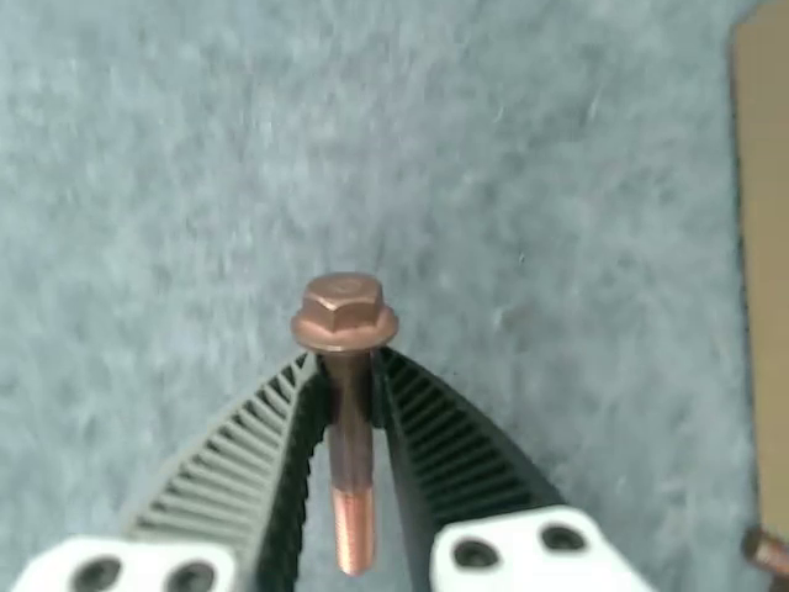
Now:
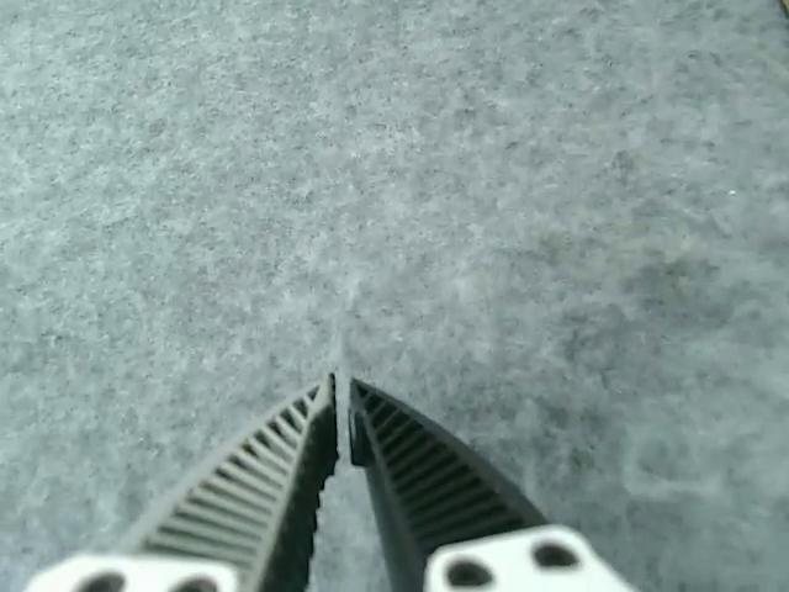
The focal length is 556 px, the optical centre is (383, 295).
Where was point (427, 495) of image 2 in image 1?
on the gripper
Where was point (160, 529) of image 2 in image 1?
on the gripper
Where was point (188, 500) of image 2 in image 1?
on the gripper
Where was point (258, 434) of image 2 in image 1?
on the gripper
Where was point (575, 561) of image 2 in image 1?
on the gripper
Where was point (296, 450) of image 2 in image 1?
on the gripper
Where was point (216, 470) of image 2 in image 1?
on the gripper
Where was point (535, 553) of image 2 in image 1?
on the gripper
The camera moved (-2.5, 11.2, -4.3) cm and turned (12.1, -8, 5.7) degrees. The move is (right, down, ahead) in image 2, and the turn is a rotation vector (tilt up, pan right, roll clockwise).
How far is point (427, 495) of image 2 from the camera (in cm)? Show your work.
Match in image 1: it moves with the camera, so can't triangulate
Depth by eye: about 8.8 cm
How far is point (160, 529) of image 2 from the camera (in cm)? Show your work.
Match in image 1: it moves with the camera, so can't triangulate
Depth by eye: about 8.1 cm
